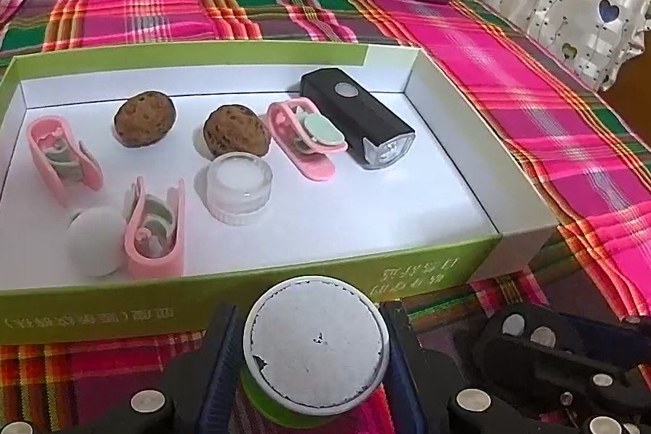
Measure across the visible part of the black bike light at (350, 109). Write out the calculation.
Actual size ≈ 6.8 cm
Opposite edges: (312, 71), (400, 159)
Size in pixels = √((400 − 312)² + (159 − 71)²) = 124 px
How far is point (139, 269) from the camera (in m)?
0.15
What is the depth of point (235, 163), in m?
0.19
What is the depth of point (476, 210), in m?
0.22
